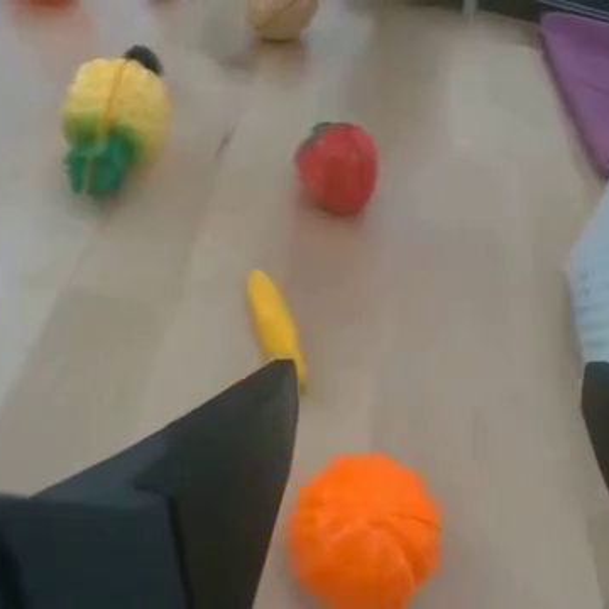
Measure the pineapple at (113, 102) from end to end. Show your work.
Physical span ≈ 6.4 cm
Edge pixels: (110, 58), (121, 183)
Apparent span = √((121 − 110)² + (183 − 58)²) = 125 px
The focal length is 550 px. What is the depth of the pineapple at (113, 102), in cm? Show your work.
Distance from the camera = focal length × physical span ÷ apparent span = 550 × 6.4 ÷ 125 = 28.2 cm
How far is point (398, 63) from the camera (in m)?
0.438
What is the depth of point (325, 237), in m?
0.301
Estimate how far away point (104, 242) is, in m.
0.265
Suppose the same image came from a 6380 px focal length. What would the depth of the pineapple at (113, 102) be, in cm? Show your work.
Distance from the camera = focal length × physical span ÷ apparent span = 6380 × 6.4 ÷ 125 = 326.7 cm
